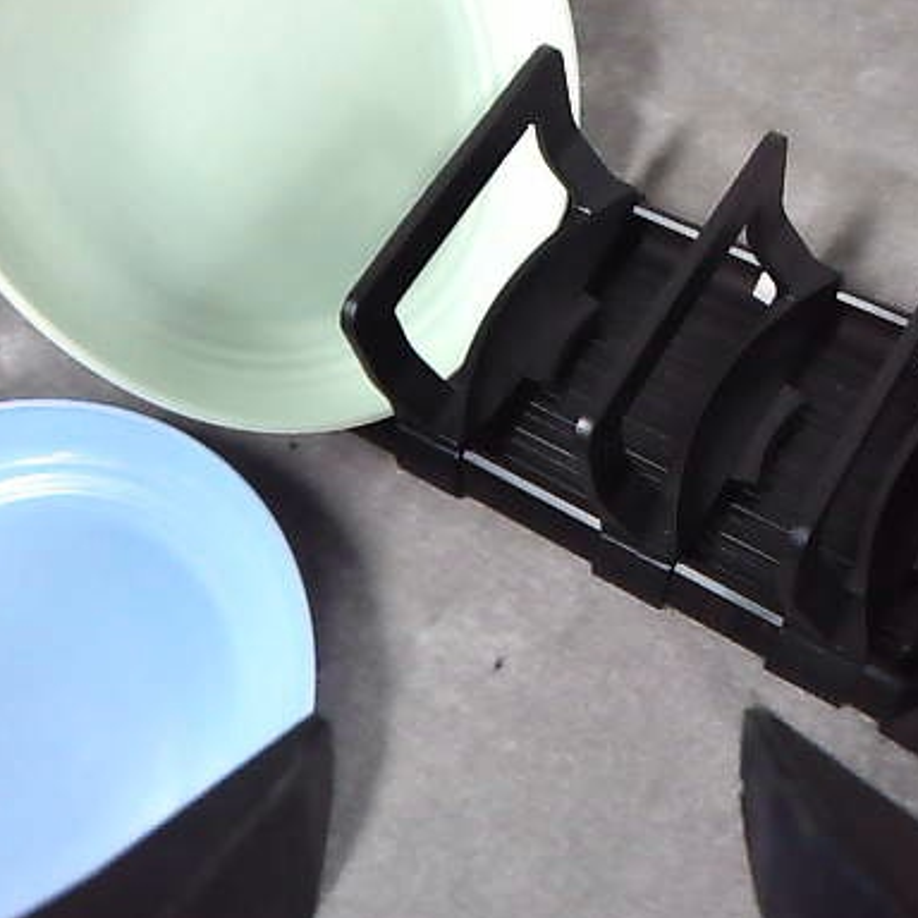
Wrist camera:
how far from the green plate near (216, 144) are the gripper tips right now
[cm] Answer in a sentence. Answer: It measures 23.7 centimetres.
